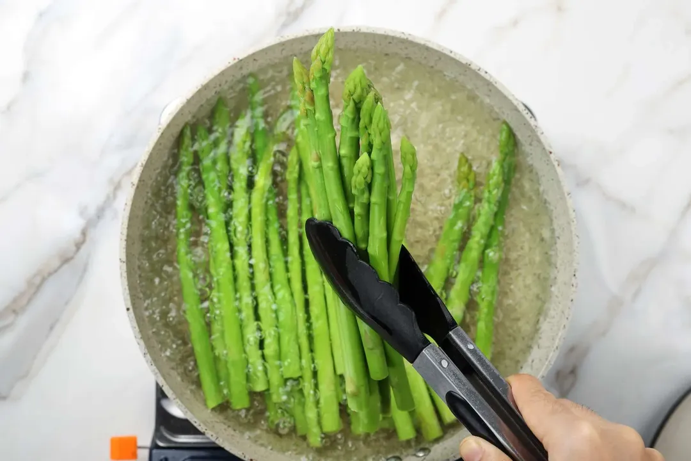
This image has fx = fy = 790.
Prompt: Check the length of the black silicone tong tip at pixel column 364, row 289. (in inches) Roughly is fine.
Response: Best guess, 4 inches.

Prompt: In the real world, how long is the green asparagus at pixel column 331, row 194 (inches)? Roughly is fine.
Response: Around 8 inches, longest side.

Prompt: Would a ruler show the green asparagus at pixel column 331, row 194 as wider than 1 inch?
Response: no

